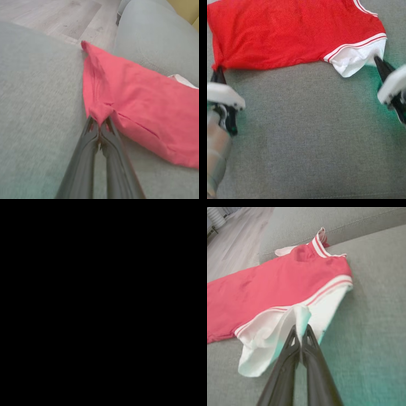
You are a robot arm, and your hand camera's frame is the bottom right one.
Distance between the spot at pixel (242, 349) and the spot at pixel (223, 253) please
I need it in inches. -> 77.0 in.
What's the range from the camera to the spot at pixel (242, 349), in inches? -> 6.7 in.
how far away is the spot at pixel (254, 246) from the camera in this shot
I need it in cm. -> 143.0 cm.
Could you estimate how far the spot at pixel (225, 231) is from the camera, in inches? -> 93.9 in.
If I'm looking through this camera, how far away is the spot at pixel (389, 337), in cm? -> 12.0 cm.
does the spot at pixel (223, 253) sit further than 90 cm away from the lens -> Yep.
